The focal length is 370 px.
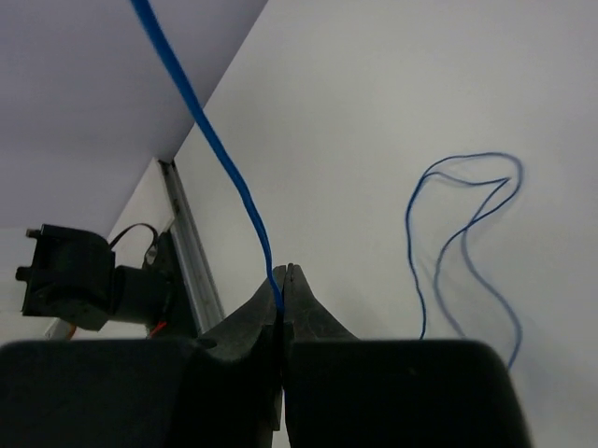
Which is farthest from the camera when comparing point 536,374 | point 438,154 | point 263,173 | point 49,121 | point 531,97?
point 49,121

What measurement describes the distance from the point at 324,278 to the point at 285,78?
0.23m

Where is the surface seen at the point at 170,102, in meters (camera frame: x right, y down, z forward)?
(-0.208, -0.199, 0.586)

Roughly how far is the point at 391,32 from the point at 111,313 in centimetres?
37.4

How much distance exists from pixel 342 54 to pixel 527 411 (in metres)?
0.30

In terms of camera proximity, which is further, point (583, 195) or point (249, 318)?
point (583, 195)

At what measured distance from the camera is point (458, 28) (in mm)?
246

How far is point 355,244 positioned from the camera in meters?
0.26

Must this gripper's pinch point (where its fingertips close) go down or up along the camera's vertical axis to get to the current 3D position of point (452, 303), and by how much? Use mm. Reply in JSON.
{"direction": "down", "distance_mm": 22}

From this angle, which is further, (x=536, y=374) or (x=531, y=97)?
(x=531, y=97)

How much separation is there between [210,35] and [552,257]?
0.54 meters

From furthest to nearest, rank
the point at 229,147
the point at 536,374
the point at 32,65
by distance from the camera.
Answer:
the point at 32,65 → the point at 229,147 → the point at 536,374

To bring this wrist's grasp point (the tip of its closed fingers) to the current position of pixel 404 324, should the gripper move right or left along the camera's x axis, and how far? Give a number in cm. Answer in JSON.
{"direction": "right", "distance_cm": 6.5}

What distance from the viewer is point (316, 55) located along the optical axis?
362mm

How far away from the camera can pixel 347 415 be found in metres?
0.03

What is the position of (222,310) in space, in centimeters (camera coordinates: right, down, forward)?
(-7.4, 8.0, 35.2)

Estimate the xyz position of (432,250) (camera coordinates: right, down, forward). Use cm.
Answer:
(7.6, 1.4, 21.3)

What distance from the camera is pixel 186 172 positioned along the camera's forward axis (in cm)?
51.7

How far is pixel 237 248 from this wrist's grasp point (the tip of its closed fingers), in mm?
222

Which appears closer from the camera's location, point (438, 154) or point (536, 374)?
point (536, 374)

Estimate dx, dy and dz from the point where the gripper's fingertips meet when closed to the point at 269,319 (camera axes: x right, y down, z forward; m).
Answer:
(-0.002, 0.004, -0.058)

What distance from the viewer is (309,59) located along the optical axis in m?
0.37

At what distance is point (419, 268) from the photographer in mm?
217

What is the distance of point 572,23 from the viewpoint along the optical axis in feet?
0.63

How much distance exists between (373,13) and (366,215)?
0.19 m

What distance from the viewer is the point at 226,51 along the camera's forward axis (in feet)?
1.86

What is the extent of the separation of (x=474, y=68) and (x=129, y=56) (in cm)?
48.6
